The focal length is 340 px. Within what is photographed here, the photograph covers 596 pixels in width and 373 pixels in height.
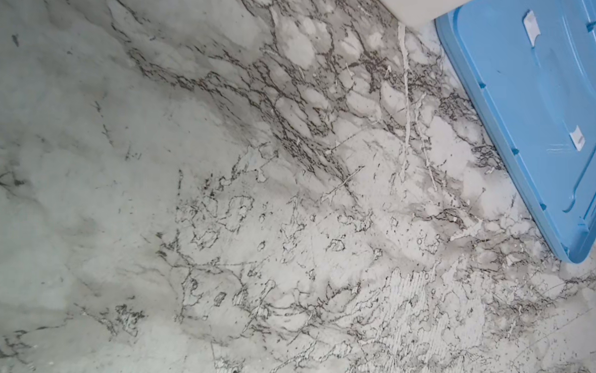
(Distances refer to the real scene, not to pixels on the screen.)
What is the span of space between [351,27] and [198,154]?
0.146m

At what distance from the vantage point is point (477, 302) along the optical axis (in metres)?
0.310

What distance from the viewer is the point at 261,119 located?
23.0 cm

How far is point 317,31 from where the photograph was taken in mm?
251

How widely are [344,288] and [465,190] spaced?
0.153 m

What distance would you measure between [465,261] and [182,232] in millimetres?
253

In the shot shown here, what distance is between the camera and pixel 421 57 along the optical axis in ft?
0.960

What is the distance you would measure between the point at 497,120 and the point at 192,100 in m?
0.267

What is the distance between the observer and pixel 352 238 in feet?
0.835

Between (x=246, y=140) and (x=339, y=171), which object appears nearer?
(x=246, y=140)

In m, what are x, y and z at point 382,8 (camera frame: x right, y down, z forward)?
(0.068, -0.129, 0.277)

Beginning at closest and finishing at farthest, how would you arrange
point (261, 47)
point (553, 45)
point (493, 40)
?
point (261, 47)
point (493, 40)
point (553, 45)

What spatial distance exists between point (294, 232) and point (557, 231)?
12.27 inches

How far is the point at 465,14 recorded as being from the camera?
31.0 centimetres

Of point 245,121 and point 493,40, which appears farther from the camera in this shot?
point 493,40

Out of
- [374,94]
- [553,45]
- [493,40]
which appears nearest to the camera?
[374,94]

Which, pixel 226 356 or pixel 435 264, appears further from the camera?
pixel 435 264

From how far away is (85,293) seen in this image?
0.184m

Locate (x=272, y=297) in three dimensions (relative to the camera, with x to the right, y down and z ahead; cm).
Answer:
(-1.6, 7.1, 22.5)

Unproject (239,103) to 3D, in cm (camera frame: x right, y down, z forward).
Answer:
(-3.5, -4.7, 22.5)

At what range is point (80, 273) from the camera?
0.602ft

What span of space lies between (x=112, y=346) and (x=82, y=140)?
104 mm

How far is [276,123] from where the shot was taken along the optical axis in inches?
9.23
